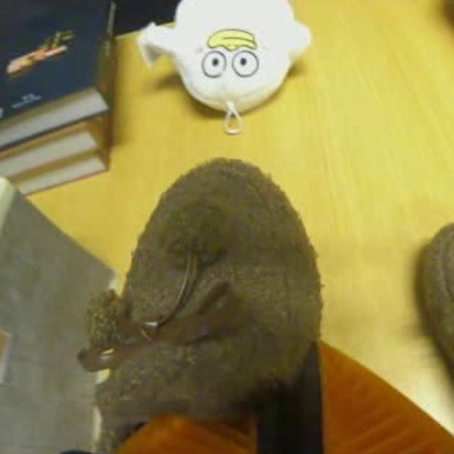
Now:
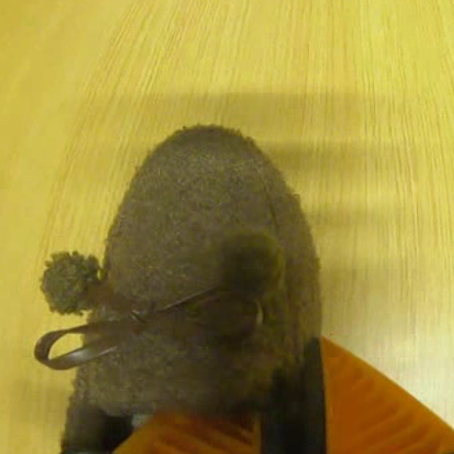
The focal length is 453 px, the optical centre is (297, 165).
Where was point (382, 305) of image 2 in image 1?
out of view
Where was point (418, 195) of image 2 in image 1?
out of view
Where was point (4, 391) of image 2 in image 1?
hidden
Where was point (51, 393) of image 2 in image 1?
hidden
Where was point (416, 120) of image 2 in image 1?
out of view
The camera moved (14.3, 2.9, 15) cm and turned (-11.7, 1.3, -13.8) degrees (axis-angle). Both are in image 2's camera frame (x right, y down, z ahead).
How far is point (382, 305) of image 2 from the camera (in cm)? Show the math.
In image 1: out of view, so can't triangulate
Depth ≈ 20.2 cm
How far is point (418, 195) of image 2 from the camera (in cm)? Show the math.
In image 1: out of view, so can't triangulate
Depth ≈ 23.3 cm
